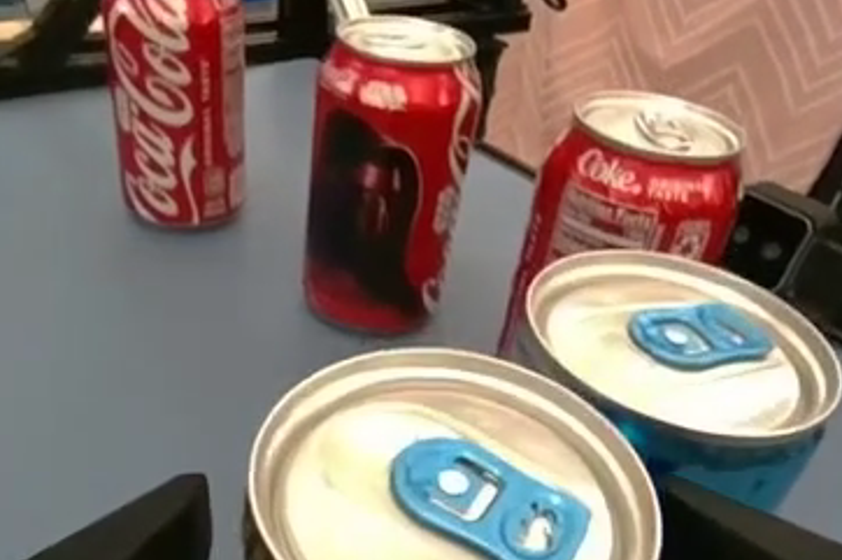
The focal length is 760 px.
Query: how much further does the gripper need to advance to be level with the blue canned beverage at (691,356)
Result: 31 mm
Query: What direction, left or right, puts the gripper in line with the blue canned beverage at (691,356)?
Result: Right
